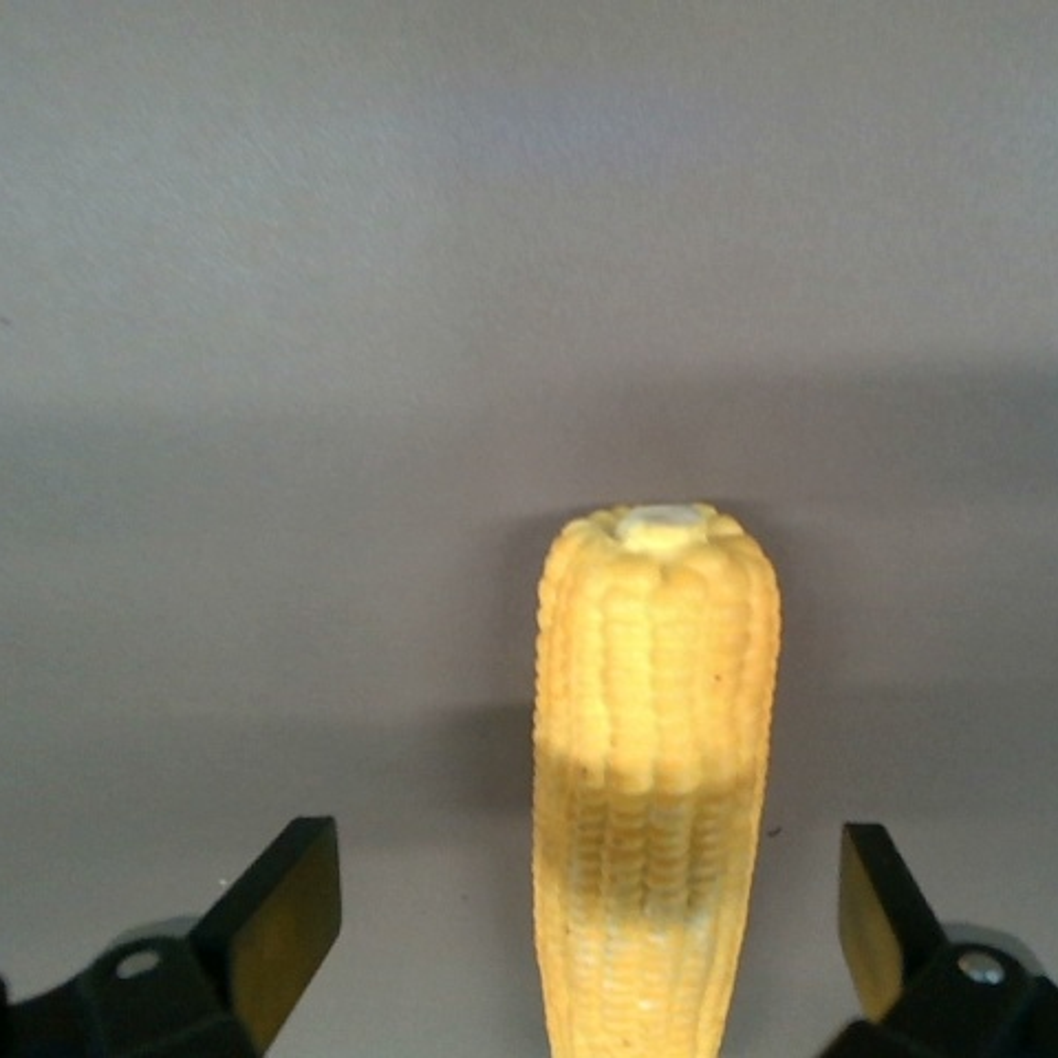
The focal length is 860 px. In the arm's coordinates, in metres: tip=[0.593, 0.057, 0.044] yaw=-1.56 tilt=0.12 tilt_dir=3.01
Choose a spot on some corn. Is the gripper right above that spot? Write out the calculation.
Corn: pixel (653, 774)
Spot straight below the gripper: (598, 830)
Offset right in the picture ≈ 0.011 m
Offset up in the picture ≈ 0.012 m
Picture right, in the arm's axes = (cos(yaw), sin(yaw)) = (cos(-1.56), sin(-1.56)) = (0.011, -1.000)
Picture up, in the arm's axes = (-sin(yaw), cos(yaw)) = (1.000, 0.011)
Move = offset right × picture right + offset up × picture up = 0.011 × (0.011, -1.000) + 0.012 × (1.000, 0.011) = (0.012, -0.011) m
New position = tip + move = (0.593, 0.057) + (0.012, -0.011) = (0.605, 0.046) m
Length of the move = √(0.012² + (-0.011)²) = 0.016 m
Lined up (within 0.02 m)? 0.016 < 0.02, so yes
